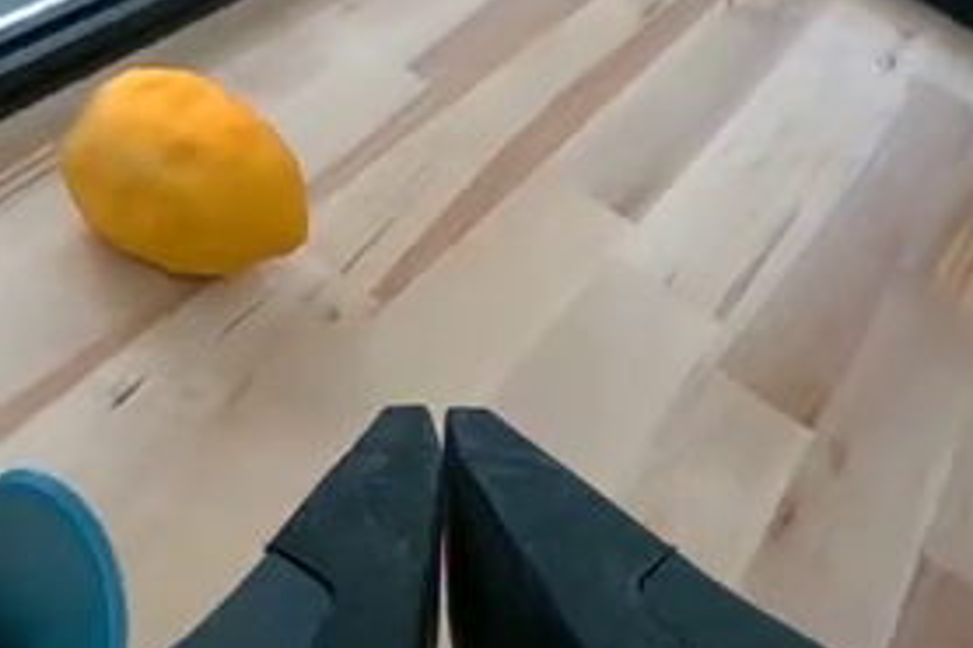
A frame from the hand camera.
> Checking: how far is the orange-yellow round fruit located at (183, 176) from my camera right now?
32.4 centimetres
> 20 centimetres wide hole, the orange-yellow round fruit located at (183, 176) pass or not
yes
